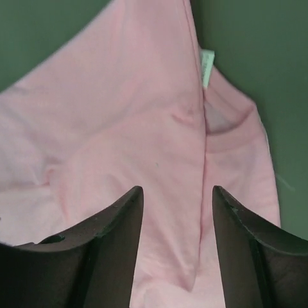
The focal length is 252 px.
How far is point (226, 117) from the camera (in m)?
0.22
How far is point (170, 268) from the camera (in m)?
0.28
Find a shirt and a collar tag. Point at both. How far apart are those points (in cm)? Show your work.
Shirt: pixel (119, 128), depth ≈ 26.0 cm
Collar tag: pixel (207, 67), depth ≈ 21.8 cm
Difference in the image plane ≈ 10.0 cm
Depth difference = 26.0 − 21.8 = 4.2 cm
Total distance = √(difference in the image plane² + depth difference²) = √(10.0² + 4.2²) = 10.8 cm
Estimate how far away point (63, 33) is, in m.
0.26
